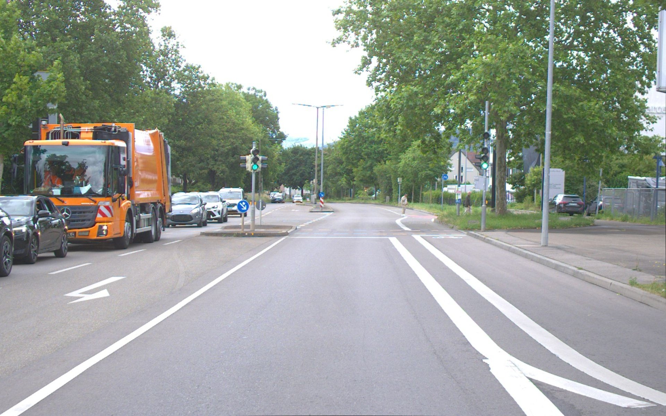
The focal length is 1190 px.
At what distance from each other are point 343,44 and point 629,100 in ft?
41.3

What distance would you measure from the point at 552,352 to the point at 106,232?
1995 centimetres

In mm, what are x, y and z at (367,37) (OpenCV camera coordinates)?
(1555, -7023, 50387)

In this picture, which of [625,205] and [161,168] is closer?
[161,168]

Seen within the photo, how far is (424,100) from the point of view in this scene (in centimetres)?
4776

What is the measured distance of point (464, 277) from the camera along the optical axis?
2034 centimetres

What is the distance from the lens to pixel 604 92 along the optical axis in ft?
163

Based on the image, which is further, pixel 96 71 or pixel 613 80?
pixel 96 71

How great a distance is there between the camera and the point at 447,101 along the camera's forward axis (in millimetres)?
48251

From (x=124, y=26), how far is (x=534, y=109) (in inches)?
986

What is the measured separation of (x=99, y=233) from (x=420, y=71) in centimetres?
2611

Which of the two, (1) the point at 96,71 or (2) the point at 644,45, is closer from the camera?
(2) the point at 644,45

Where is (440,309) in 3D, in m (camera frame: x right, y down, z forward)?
(1.39, 1.33, 15.05)

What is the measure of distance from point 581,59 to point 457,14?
7.74m

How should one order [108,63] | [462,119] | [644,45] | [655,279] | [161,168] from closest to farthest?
[655,279] → [161,168] → [462,119] → [644,45] → [108,63]

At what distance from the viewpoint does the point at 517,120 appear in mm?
53974

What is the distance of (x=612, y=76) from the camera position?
48.9m

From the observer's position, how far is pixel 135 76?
67652 millimetres

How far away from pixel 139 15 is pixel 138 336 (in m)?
55.9

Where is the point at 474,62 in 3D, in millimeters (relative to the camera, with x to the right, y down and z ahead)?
(5581, -5438, 46165)

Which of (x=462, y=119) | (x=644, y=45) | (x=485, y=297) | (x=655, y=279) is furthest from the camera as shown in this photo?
(x=644, y=45)

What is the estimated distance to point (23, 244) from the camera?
2139cm

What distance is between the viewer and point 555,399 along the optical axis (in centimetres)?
849
